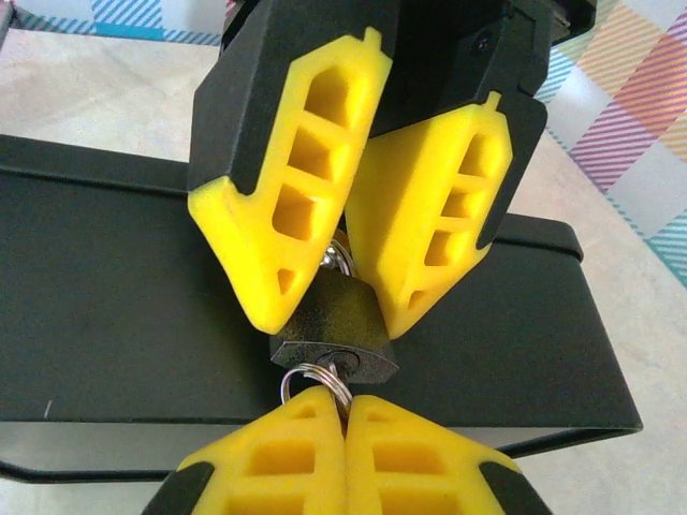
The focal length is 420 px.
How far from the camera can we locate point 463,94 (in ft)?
0.320

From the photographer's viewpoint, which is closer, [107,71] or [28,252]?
[28,252]

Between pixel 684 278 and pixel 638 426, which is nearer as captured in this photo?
pixel 638 426

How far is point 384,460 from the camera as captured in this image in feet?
0.236

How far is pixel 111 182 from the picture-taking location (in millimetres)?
132

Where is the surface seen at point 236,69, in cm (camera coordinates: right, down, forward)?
(-2.0, -3.7, 8.1)

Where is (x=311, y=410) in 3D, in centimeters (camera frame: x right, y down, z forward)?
(-0.5, 3.0, 8.3)

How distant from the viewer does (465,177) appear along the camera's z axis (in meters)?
0.103

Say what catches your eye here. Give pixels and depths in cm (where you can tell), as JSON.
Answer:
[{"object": "padlock", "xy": [331, 324], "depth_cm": 9.8}, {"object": "box", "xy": [107, 279], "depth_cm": 11.5}, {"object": "ring", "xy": [315, 377]}]

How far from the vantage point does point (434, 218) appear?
0.103 m

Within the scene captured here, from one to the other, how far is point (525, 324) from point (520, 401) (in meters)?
0.031

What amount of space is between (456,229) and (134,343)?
3.46 inches

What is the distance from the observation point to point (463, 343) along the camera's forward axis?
138 millimetres

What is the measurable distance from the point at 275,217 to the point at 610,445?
14.05 inches

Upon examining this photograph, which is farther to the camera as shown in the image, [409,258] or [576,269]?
[576,269]

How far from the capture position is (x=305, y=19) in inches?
2.85

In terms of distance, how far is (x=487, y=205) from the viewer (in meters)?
0.108
